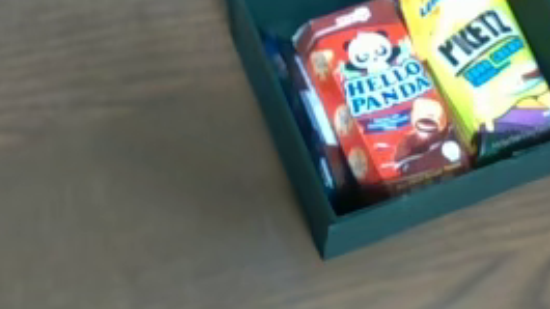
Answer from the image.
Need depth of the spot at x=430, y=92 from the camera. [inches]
17.3 in
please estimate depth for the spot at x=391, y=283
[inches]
17.2 in
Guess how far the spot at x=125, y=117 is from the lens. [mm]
491 mm
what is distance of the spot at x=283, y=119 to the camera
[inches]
16.3 in
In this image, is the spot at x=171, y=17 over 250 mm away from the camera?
yep
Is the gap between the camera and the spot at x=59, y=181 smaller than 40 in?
yep
